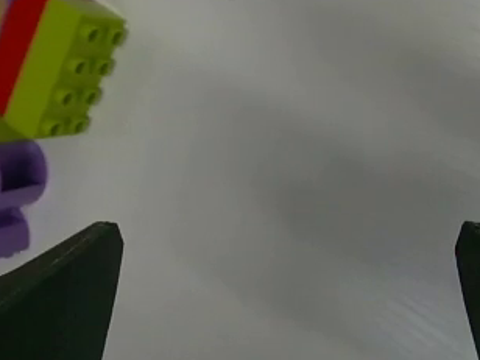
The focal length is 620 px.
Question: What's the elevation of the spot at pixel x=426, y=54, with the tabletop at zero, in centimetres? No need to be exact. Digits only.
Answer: 0

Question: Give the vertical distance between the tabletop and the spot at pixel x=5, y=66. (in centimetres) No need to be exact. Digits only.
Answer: 3

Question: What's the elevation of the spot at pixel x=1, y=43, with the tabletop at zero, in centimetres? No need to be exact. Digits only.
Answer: 3

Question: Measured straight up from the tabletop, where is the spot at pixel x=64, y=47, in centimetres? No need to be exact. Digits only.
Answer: 3

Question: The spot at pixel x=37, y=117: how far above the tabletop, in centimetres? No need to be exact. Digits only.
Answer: 3

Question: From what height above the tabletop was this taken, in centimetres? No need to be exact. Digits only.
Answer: 24

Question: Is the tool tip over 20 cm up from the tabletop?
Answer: No.

